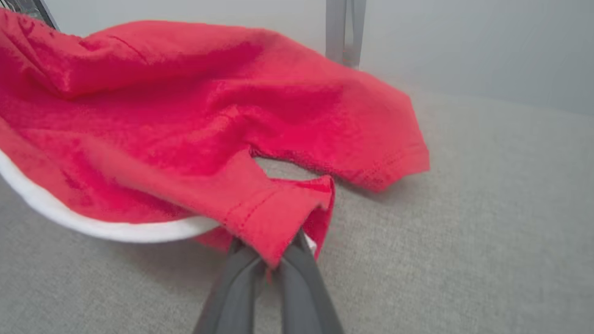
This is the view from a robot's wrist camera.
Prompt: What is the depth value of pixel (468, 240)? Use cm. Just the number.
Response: 18.8

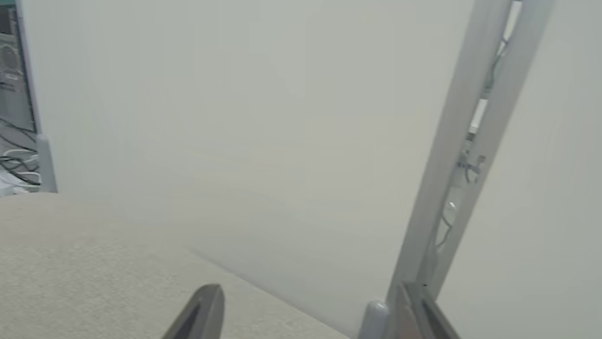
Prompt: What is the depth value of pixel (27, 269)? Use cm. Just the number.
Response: 40.2

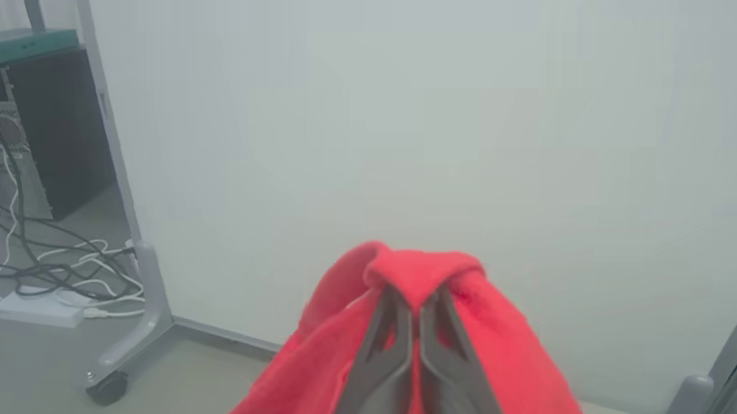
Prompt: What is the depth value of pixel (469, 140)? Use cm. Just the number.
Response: 55.5

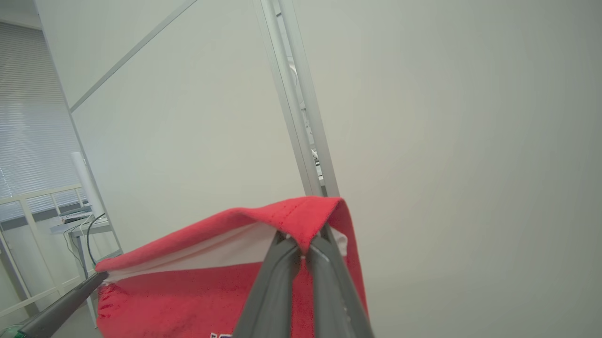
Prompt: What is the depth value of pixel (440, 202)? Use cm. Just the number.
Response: 41.6

